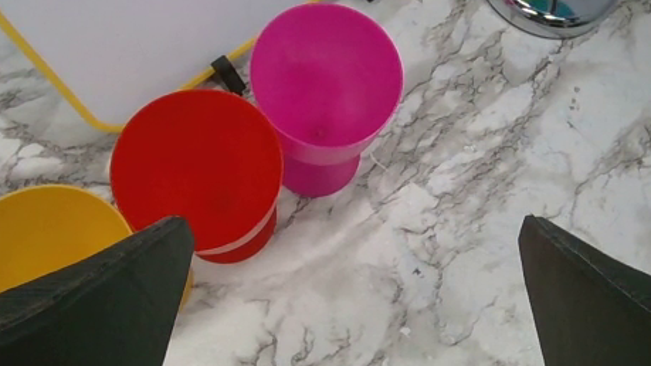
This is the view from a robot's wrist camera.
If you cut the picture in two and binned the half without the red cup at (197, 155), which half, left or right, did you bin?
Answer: right
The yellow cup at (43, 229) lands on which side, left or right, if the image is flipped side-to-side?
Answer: right
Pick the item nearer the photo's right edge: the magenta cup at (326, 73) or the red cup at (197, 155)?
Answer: the magenta cup
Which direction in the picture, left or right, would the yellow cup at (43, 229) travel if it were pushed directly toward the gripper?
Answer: right
